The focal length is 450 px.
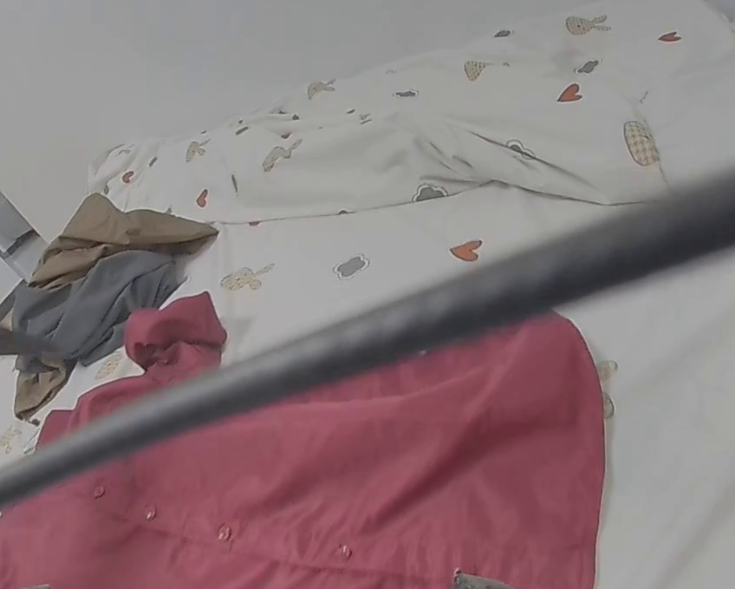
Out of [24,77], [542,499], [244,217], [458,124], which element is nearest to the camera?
[542,499]

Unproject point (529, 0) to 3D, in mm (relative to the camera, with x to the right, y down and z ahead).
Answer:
(356, -608, 870)

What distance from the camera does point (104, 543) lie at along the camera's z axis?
1.135 ft

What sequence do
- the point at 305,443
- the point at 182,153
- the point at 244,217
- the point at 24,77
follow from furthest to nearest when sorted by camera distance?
the point at 24,77, the point at 182,153, the point at 244,217, the point at 305,443

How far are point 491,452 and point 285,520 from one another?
16.2 cm

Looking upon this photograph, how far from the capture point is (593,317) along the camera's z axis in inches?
14.75

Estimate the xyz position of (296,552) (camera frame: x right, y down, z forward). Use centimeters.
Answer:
(-4.5, 18.6, 29.0)

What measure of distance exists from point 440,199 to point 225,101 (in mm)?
899

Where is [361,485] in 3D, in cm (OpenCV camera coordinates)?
(0.0, 13.6, 30.8)

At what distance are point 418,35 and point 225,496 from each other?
101.6cm

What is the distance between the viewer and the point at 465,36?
95.4cm

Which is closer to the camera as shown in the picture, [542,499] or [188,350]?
[542,499]

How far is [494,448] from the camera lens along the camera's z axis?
0.296 meters

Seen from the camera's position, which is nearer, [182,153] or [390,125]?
[390,125]

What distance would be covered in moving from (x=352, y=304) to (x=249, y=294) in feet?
0.595

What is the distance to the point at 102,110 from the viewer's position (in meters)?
1.358

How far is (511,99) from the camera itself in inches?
25.78

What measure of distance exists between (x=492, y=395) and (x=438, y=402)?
0.038 meters

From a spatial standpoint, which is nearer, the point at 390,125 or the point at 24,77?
the point at 390,125

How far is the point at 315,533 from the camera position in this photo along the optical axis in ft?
0.978

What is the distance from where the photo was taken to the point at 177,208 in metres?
1.036

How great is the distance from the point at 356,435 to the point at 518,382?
121 mm

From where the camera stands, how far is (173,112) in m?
1.293
